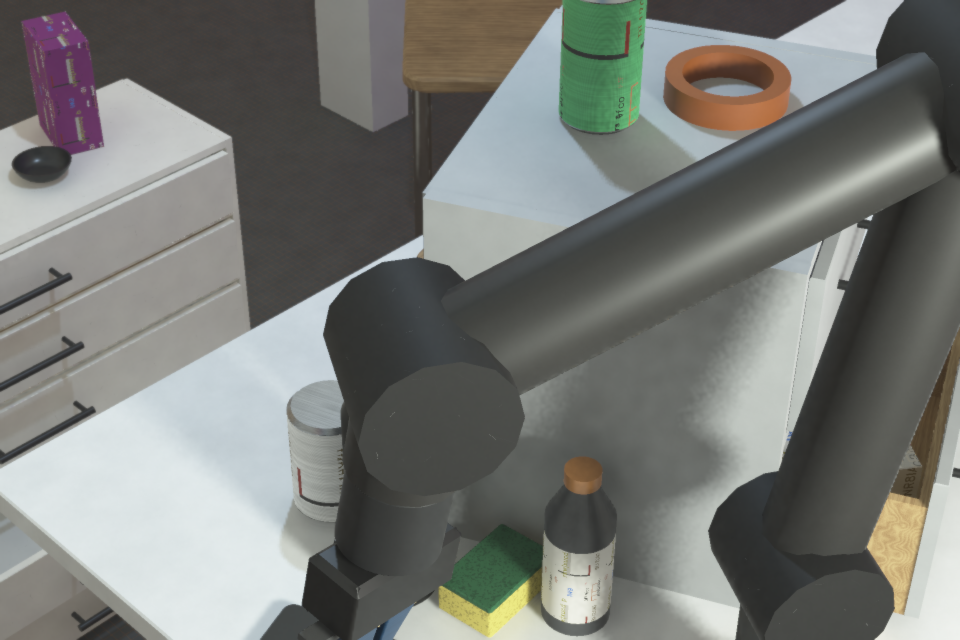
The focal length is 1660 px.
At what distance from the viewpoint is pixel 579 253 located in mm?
929

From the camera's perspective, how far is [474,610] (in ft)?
4.467

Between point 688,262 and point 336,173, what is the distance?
257.4cm

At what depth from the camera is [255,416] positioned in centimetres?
159.6

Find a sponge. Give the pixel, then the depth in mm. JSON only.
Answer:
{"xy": [494, 580], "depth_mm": 1374}

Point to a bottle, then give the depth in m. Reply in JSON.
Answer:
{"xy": [578, 552], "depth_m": 1.314}

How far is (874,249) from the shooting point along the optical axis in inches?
39.50

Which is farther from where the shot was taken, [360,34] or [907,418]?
[360,34]

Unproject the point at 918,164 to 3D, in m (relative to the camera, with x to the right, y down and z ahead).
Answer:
(0.245, -0.087, 0.925)

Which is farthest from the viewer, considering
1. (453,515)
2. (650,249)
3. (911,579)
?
(453,515)

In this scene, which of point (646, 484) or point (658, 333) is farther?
point (646, 484)

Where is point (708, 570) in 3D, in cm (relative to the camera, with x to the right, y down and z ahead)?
(19.1, 20.9, 138.5)

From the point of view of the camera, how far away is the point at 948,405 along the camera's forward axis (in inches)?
55.17

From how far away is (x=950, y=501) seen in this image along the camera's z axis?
1505 mm

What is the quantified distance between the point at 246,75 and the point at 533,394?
2.589m

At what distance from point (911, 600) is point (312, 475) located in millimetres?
515

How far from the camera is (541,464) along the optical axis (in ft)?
4.532

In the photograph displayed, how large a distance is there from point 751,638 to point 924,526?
0.709 feet

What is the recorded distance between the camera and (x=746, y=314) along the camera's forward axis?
1.224 meters
